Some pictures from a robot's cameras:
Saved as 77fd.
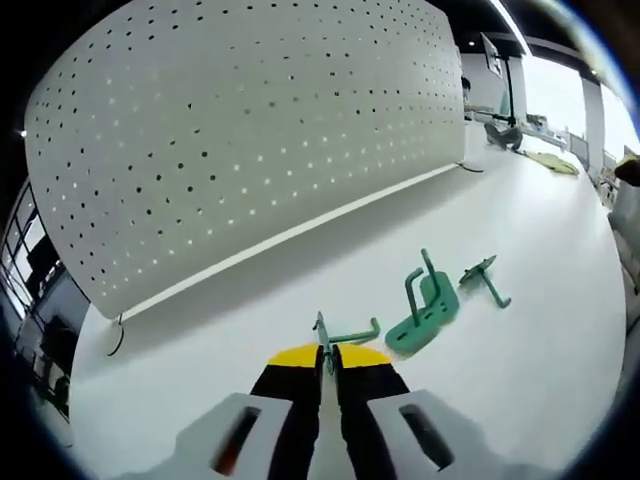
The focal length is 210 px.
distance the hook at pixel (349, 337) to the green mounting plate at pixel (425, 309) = 59 millimetres
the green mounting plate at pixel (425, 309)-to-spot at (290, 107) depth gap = 43 millimetres
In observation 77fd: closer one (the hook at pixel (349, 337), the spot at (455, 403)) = the spot at (455, 403)
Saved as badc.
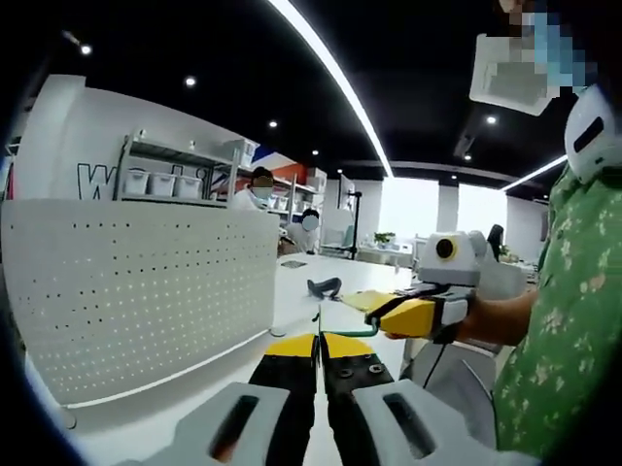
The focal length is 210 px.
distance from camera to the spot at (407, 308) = 135 millimetres
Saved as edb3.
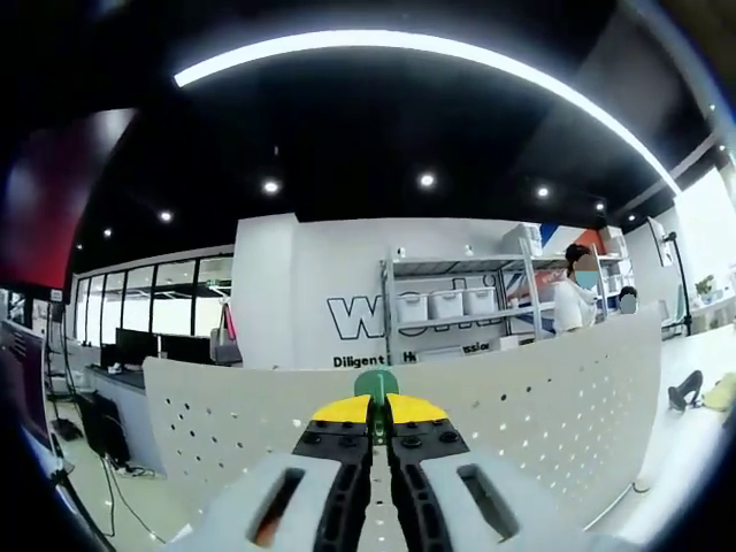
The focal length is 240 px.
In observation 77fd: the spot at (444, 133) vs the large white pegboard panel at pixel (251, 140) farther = the spot at (444, 133)
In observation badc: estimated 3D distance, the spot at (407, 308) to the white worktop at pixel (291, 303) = 776 millimetres
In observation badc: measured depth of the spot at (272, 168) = 4165 millimetres
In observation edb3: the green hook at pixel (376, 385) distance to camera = 121 millimetres
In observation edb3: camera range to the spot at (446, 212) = 3120 millimetres
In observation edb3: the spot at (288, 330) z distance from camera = 2278 millimetres
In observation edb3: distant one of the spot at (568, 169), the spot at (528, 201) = the spot at (528, 201)
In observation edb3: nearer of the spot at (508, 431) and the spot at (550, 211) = the spot at (508, 431)
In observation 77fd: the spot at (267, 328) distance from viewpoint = 155 millimetres
